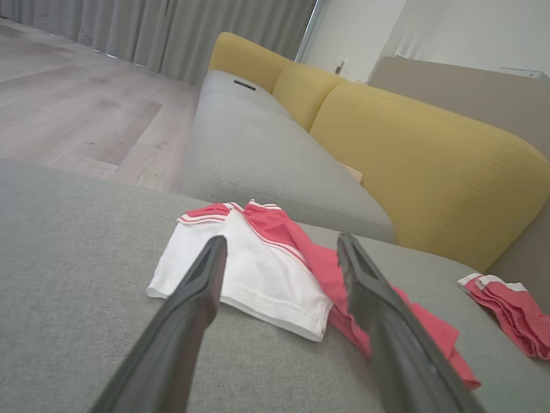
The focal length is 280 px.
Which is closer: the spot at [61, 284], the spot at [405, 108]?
The spot at [61, 284]
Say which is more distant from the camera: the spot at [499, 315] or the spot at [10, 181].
The spot at [499, 315]
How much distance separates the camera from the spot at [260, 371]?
205 millimeters
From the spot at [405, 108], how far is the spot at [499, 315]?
815 millimeters
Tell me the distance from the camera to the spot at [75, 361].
167 millimeters
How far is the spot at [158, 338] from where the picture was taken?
63 millimeters
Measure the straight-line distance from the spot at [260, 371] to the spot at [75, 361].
122 millimeters
